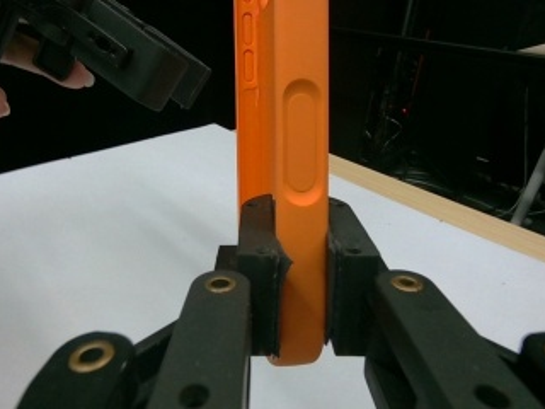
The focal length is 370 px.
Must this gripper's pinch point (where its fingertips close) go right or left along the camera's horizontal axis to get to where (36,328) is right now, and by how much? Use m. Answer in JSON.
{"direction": "left", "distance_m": 0.169}

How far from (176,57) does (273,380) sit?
19.3cm

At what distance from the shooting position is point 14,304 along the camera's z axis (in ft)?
0.878

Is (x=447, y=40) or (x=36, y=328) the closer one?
(x=36, y=328)

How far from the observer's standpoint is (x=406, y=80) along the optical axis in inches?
76.22

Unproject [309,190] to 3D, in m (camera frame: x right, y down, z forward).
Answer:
(0.008, -0.003, 0.082)

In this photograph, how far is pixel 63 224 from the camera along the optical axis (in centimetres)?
35.8

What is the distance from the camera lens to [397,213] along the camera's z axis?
1.355ft

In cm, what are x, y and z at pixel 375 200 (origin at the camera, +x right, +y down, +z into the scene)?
(12.1, -0.5, 43.8)

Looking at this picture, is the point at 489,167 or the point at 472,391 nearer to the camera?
the point at 472,391

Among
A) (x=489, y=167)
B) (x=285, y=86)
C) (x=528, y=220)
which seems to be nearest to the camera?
(x=285, y=86)

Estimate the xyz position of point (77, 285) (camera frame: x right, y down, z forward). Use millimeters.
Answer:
(-156, 64, 289)

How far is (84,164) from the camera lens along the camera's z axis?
1.564 ft

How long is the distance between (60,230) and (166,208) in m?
0.103

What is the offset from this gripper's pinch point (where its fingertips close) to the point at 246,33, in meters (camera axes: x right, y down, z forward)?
(-0.014, -0.063, 0.008)

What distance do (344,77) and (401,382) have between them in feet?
5.434

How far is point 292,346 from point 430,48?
3.710 feet

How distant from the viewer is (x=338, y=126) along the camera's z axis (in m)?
1.698

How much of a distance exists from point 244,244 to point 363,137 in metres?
1.731

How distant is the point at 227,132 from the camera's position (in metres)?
0.615

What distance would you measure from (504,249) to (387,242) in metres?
0.114

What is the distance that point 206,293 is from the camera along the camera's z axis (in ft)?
0.223

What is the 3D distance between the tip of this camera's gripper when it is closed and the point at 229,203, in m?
0.304

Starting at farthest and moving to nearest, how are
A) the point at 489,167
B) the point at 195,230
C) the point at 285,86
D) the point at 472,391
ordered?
the point at 489,167, the point at 195,230, the point at 285,86, the point at 472,391

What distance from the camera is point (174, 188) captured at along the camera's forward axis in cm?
43.4

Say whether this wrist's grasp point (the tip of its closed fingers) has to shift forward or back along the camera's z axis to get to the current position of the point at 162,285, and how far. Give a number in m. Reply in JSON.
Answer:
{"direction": "forward", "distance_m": 0.183}

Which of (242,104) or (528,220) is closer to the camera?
(242,104)
